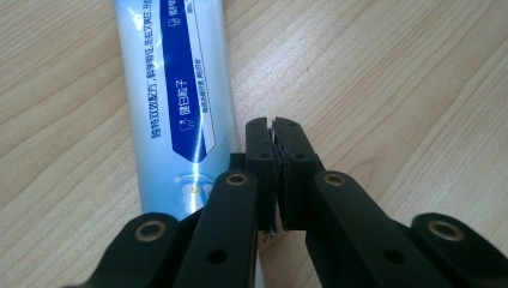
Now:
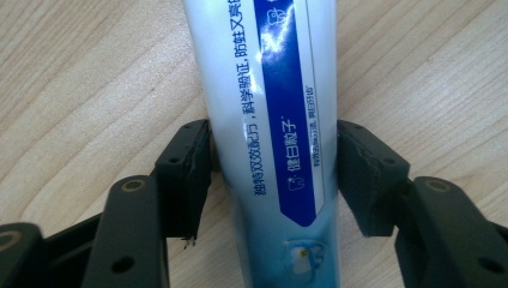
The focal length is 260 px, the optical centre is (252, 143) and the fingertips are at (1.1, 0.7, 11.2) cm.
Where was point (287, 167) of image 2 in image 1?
[179, 112]
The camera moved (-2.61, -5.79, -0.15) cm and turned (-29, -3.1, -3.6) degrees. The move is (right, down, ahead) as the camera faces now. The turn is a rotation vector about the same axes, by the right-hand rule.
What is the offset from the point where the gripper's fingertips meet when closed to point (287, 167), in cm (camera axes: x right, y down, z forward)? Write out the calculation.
In image 1: (179, 112)
Lens distortion: small
With the camera's turn undone = (179, 112) rotated by (29, 3.1, 3.6) degrees = (187, -48)
Disparity in y = -48 − 167 = -215 px
Pixels from centre = -48 − 143 = -191 px
Depth = (focal length × move down − pixels from centre × move ahead) ÷ disparity = (260 × (-5.79) − (-191) × (-0.15)) ÷ (-215) = (-1505.4 − 28.65) ÷ (-215) = -1534.05 ÷ (-215) = 7.1 cm
Right of the camera = (x − centre x) × depth ÷ focal length = (287 − 252) × 7.1 ÷ 260 = 1.0 cm
Down from the camera = (y − centre y) × depth ÷ focal length = (167 − 143) × 7.1 ÷ 260 = 0.7 cm
From the fingertips = (right, down, depth) − fingertips = (1.0, 0.7, 7.1) − (1.1, 0.7, 11.2) = (-0.1, 0.0, -4.1) cm
Would the fingertips close on that exact spot? maybe
